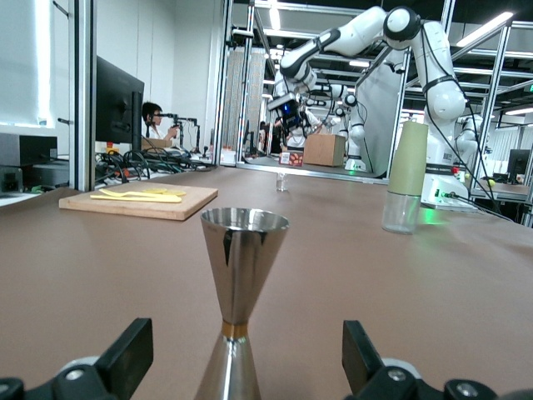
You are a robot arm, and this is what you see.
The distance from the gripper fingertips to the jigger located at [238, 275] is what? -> 2.9cm
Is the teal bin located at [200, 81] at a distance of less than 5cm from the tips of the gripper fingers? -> No teal bin in this image
